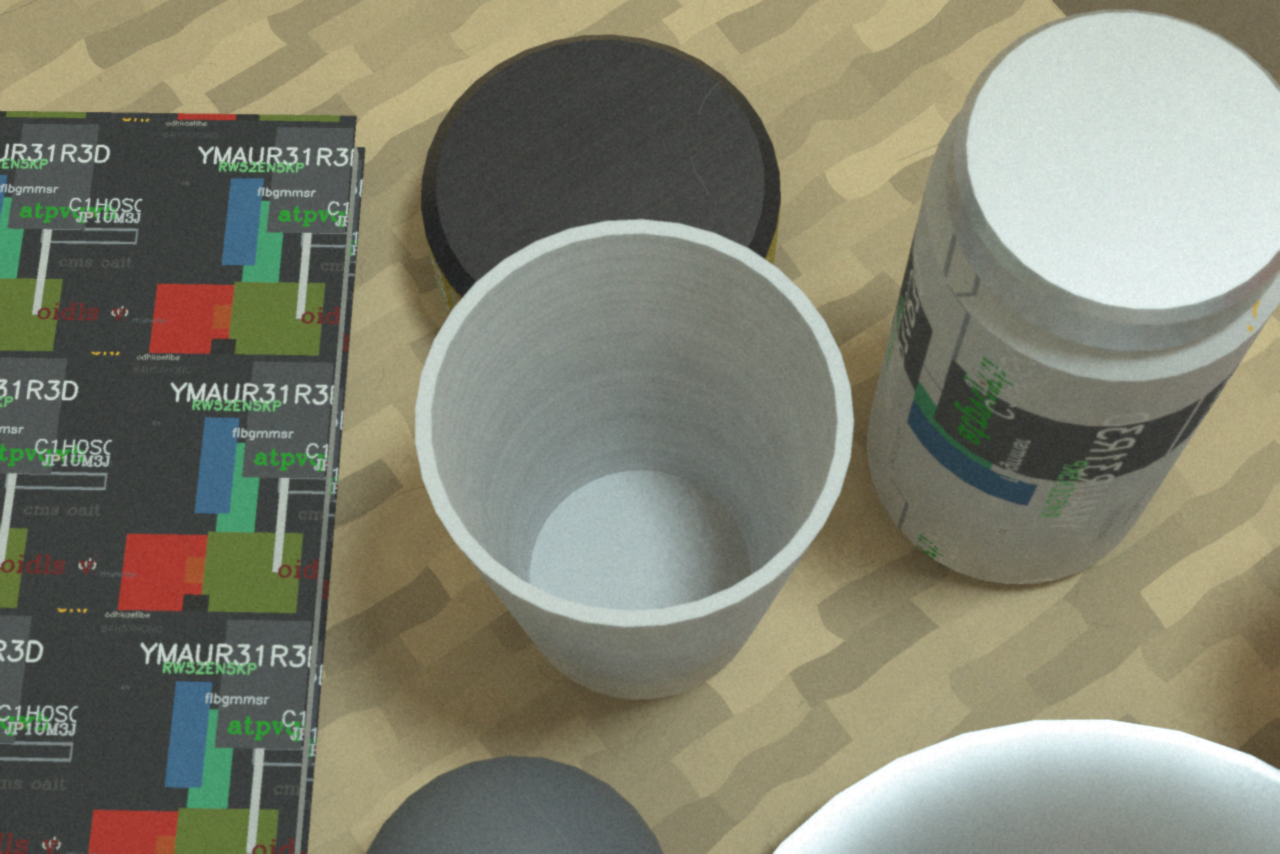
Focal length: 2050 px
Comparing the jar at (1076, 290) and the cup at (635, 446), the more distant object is the cup.
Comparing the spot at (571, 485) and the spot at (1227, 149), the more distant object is the spot at (571, 485).
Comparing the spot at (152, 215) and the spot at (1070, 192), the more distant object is the spot at (152, 215).
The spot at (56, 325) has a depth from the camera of 48.7 centimetres.
